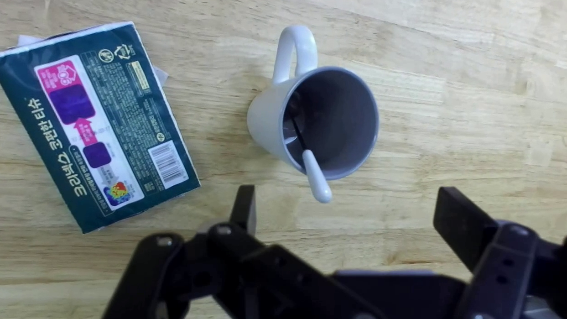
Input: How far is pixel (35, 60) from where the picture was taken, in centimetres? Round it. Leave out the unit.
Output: 26
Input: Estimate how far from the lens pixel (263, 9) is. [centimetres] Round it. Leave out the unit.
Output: 35
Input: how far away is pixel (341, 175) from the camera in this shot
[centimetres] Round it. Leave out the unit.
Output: 26
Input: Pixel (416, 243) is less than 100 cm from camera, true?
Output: yes
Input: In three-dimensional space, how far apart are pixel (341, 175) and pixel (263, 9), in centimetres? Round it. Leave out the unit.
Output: 20
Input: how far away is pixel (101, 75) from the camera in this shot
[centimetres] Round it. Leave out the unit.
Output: 28
